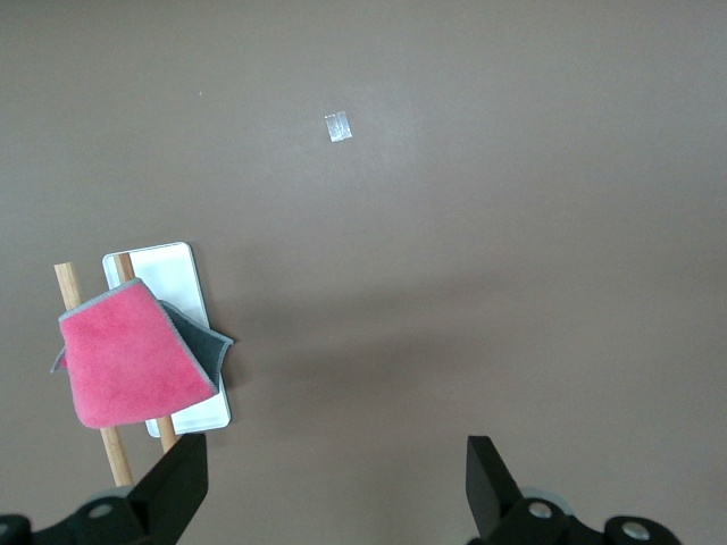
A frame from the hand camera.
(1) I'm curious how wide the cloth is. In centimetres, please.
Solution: Width-wise, the cloth comes in at 15.4 cm.
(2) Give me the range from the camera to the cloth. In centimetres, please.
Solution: The camera sees the cloth at a depth of 42.4 cm.
